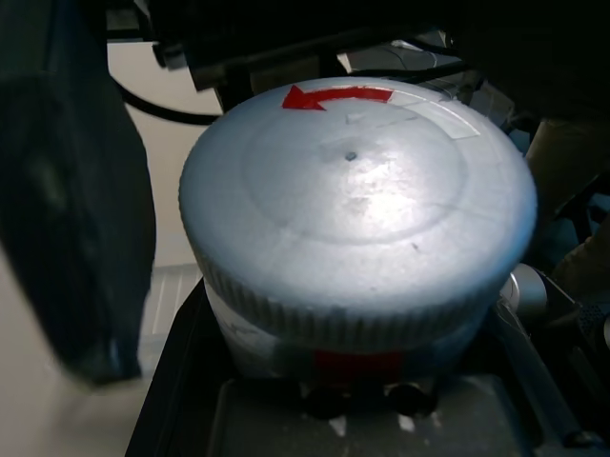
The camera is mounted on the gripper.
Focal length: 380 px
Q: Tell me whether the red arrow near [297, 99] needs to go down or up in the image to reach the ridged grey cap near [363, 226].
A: down
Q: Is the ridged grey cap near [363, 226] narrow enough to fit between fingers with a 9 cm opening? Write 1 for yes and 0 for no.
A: 1
